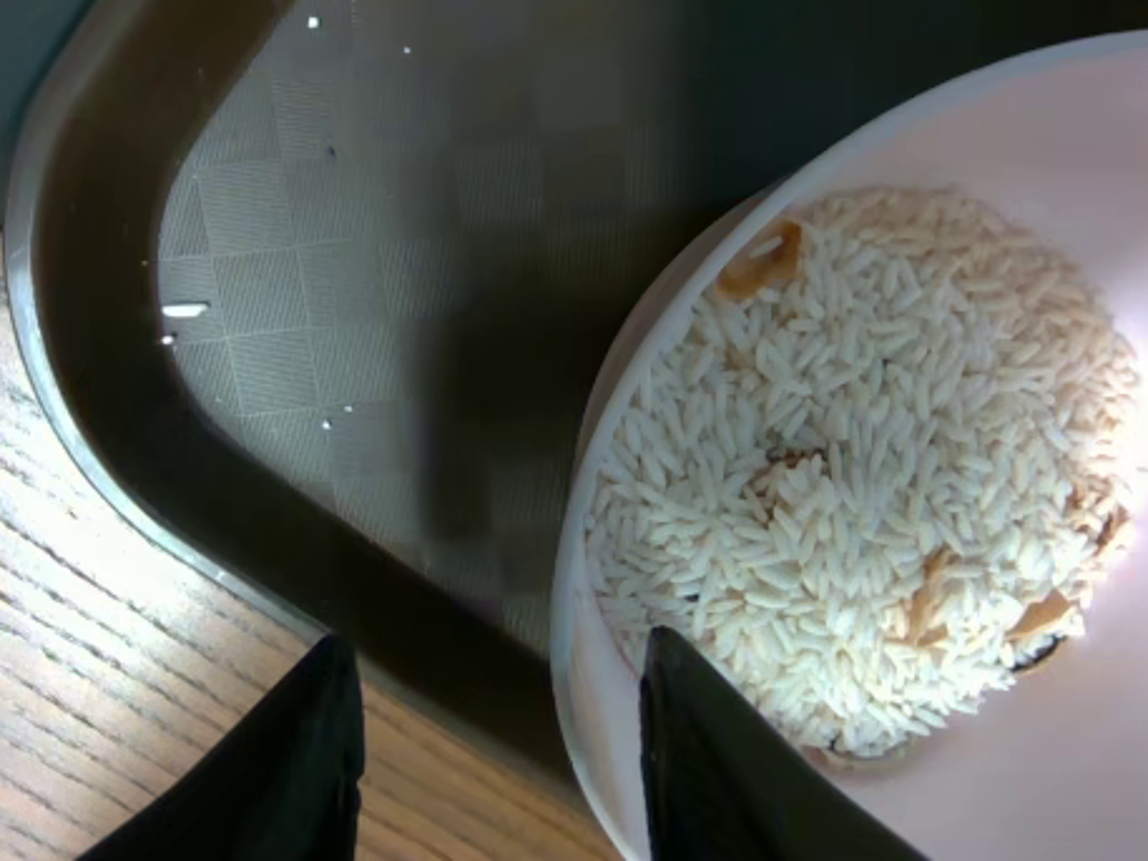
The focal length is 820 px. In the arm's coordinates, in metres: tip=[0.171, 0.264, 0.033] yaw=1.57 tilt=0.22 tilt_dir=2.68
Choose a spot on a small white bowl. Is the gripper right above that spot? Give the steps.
Small white bowl: pixel (1096, 709)
Going straight down, the gripper lands at: (460, 555)
Gap right in the picture ~ 0.097 m
Gap up in the picture ~ -0.018 m
Picture right, in the arm's axes = (cos(yaw), sin(yaw)) = (cos(1.57), sin(1.57)) = (0.001, 1.000)
Picture up, in the arm's axes = (-sin(yaw), cos(yaw)) = (-1.000, 0.001)
Move = gap right * picture right + gap up * picture up = 0.097 * (0.001, 1.000) + (-0.018) * (-1.000, 0.001) = (0.018, 0.097) m
Target = tip + move = (0.171, 0.264) + (0.018, 0.097) = (0.189, 0.361) m
Distance to move = sqrt(0.018**2 + 0.097**2) = 0.099 m
Lined up (within 0.02 m)? 0.099 >= 0.02, so no
